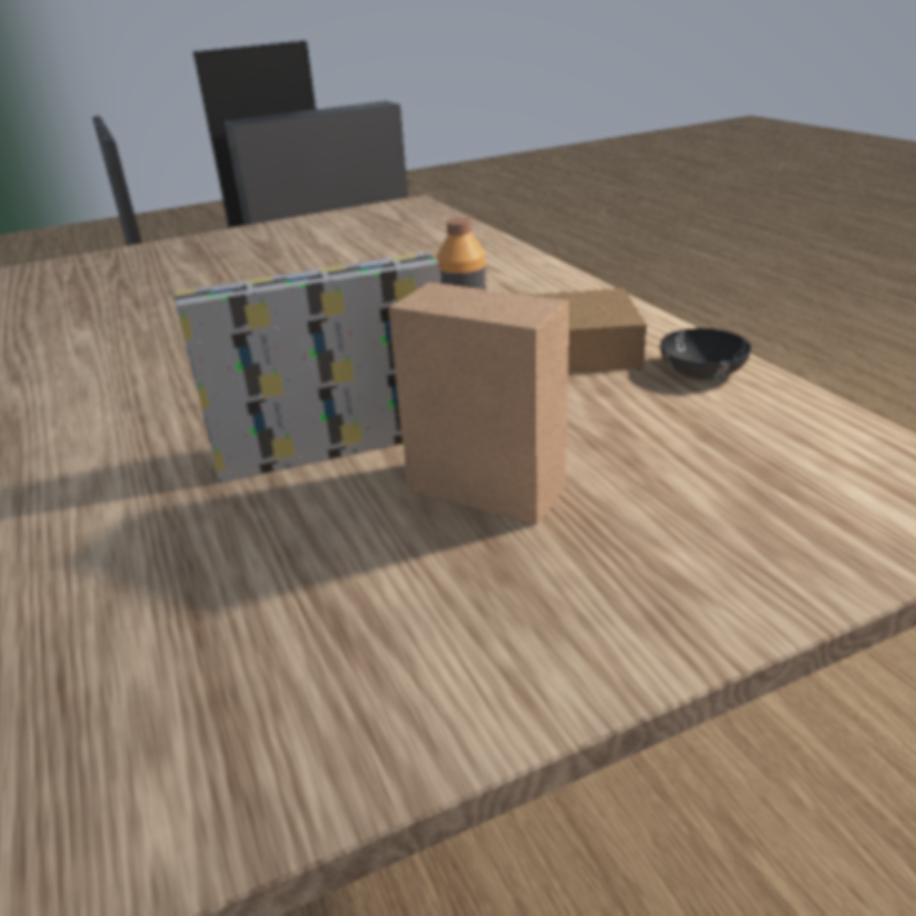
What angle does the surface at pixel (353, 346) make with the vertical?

around 0°

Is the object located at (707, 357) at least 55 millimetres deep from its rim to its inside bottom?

no

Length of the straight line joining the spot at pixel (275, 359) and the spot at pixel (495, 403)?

around 206 millimetres

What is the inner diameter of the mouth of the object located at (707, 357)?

around 90 millimetres

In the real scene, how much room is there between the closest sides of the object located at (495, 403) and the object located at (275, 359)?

around 38 millimetres

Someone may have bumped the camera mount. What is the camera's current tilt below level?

around 31°

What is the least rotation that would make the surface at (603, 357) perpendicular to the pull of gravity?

around 90°

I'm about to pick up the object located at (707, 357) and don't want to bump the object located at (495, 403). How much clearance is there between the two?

around 226 millimetres

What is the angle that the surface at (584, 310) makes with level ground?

around 0°

